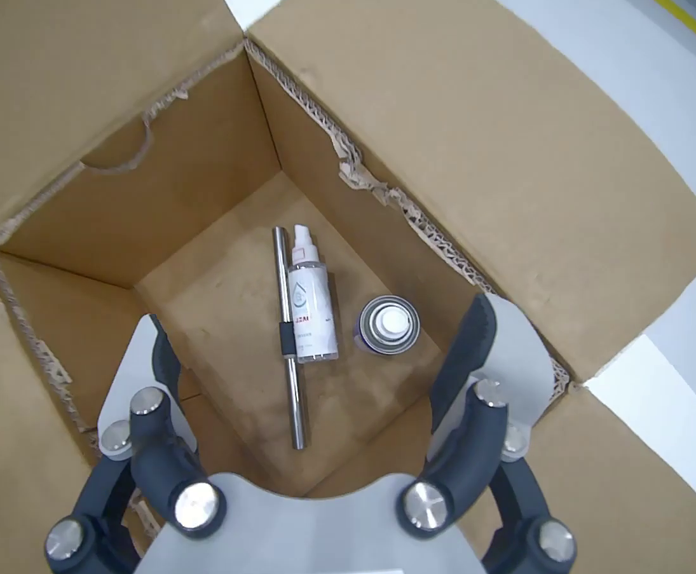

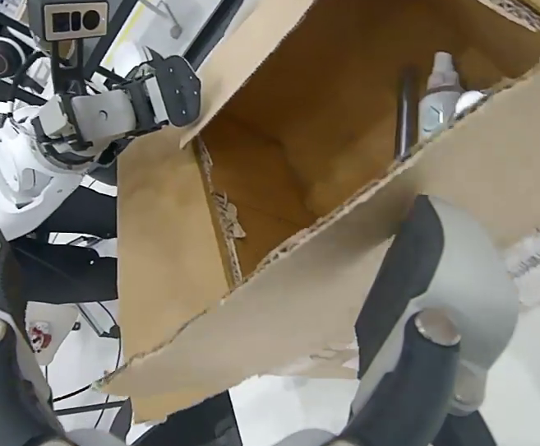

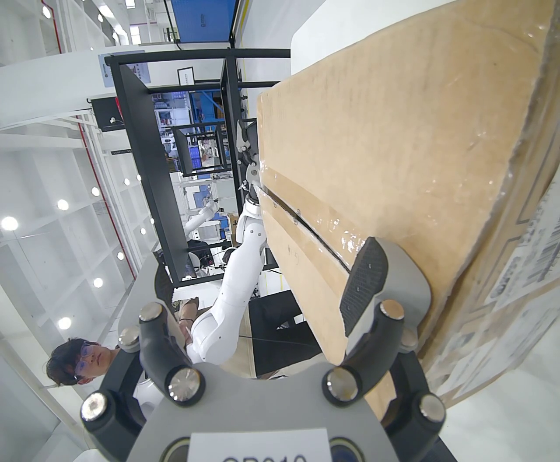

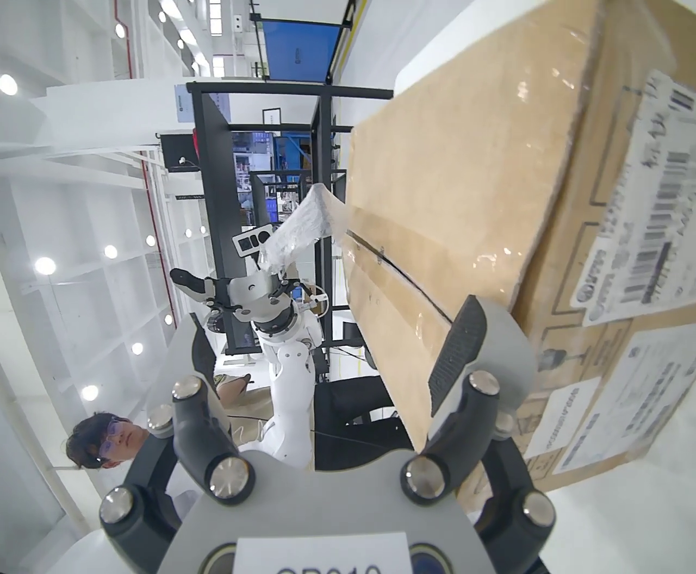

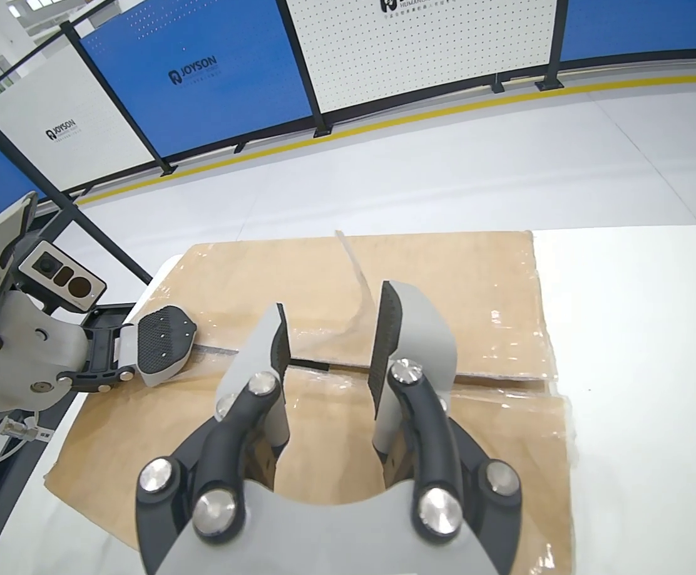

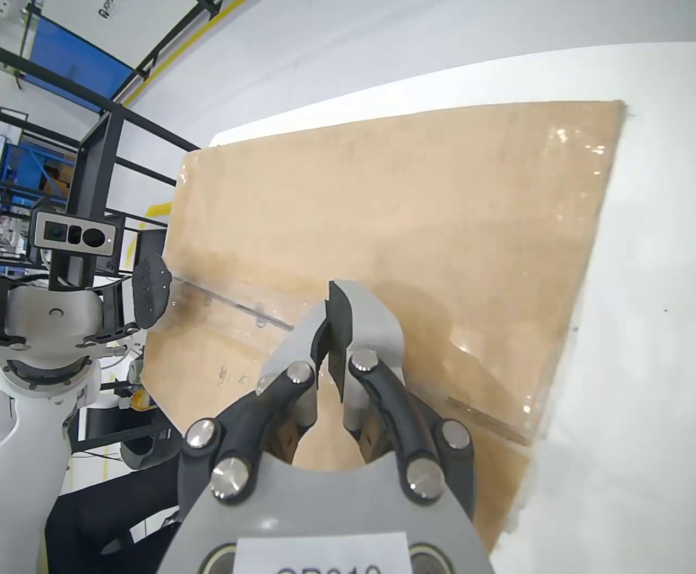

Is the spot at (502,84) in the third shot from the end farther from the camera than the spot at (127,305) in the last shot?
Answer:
No
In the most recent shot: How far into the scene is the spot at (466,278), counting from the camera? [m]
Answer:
0.11 metres
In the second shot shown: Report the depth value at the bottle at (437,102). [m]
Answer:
0.36 metres
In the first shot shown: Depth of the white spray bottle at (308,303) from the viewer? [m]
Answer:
0.29 metres
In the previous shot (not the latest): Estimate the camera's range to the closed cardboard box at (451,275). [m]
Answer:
0.21 metres
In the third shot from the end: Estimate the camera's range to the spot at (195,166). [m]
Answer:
3.57 metres
